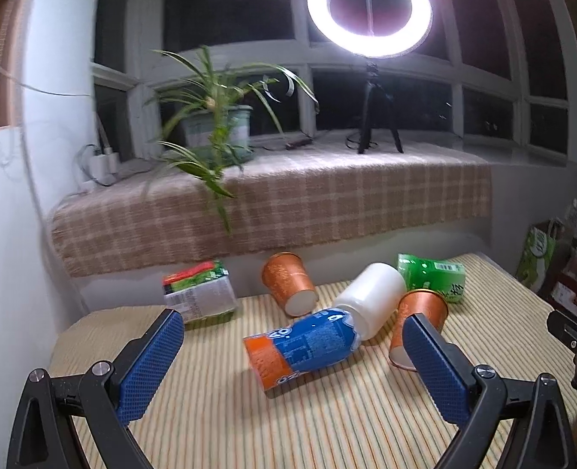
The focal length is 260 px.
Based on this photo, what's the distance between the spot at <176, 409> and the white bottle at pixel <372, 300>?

Around 254 millimeters.

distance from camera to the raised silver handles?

Not in this picture.

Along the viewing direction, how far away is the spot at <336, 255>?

Around 445 millimeters.

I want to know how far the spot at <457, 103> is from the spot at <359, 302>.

Around 1391 millimeters.

